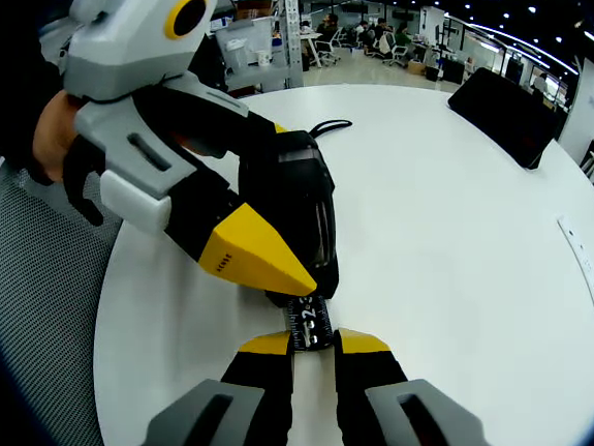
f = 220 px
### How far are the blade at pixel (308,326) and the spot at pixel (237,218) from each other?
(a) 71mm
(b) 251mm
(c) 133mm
(a) 71mm

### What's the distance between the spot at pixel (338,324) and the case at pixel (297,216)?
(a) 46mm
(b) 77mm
(b) 77mm

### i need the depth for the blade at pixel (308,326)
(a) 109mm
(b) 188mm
(a) 109mm

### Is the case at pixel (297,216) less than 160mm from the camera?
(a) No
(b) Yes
(b) Yes

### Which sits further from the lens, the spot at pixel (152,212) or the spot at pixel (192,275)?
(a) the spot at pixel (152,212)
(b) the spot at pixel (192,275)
(b) the spot at pixel (192,275)

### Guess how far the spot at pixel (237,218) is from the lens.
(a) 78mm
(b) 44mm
(a) 78mm

